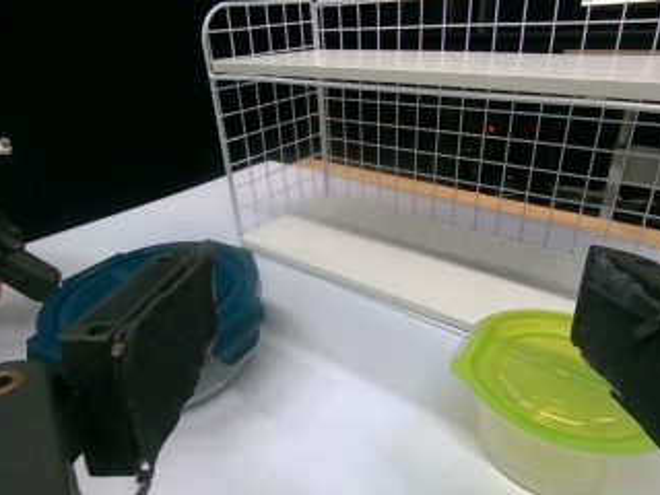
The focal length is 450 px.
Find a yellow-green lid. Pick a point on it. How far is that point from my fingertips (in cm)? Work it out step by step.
Where the fingertips would meet: at (385, 273), depth ≈ 11.2 cm
Yellow-green lid: at (522, 366), depth ≈ 25.1 cm
Ahead = object depth - fingertip depth = 25.1 - 11.2 = 13.9 cm
Right of the fingertips ≈ 8.8 cm
Down from the fingertips ≈ 6.0 cm
Total distance = √(ahead² + right² + down²) = √(13.9² + 8.8² + 6.0²) = 17.5 cm
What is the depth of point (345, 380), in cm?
32.5
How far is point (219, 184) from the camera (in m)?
0.703
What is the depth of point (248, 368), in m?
0.341
